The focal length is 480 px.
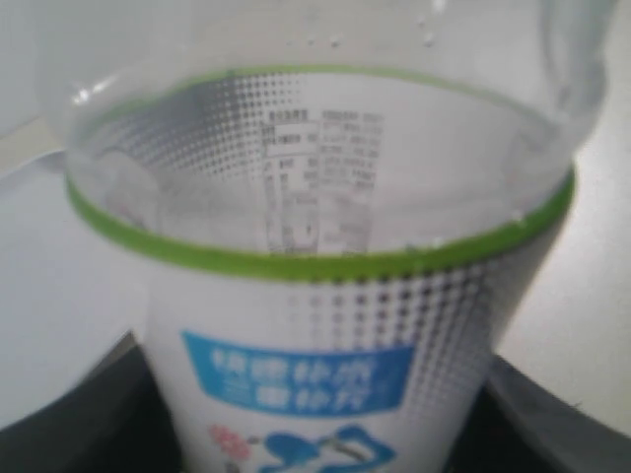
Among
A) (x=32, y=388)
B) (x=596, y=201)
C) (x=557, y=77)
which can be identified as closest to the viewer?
(x=32, y=388)

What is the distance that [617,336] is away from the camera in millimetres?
209

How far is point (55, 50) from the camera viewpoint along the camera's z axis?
48.5 cm

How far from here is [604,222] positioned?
270mm

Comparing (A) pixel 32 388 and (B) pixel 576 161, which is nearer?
(A) pixel 32 388

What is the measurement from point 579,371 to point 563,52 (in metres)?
0.330

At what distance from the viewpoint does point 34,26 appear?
474 millimetres

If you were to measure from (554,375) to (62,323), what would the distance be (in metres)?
0.234

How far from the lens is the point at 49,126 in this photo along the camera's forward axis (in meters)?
0.451

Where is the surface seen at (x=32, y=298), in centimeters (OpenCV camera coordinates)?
(-15.7, 4.6, 27.3)

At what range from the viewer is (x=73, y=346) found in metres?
0.240

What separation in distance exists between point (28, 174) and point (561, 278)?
0.387 meters

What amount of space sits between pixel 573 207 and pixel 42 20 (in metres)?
0.490

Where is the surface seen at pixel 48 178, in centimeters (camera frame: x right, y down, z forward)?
(-20.8, -2.8, 38.5)

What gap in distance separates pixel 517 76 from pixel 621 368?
0.946 feet

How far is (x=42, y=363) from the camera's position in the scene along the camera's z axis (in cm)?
23.3

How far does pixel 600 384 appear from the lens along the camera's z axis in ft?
0.630

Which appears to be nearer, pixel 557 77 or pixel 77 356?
pixel 77 356

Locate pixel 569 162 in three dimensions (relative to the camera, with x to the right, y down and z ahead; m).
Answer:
(0.165, -0.034, 0.315)

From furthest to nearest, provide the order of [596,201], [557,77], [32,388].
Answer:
[557,77] > [596,201] > [32,388]

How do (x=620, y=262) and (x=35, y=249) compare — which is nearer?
(x=620, y=262)

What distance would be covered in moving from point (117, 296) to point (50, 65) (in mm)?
336

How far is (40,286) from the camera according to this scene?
28.0 centimetres
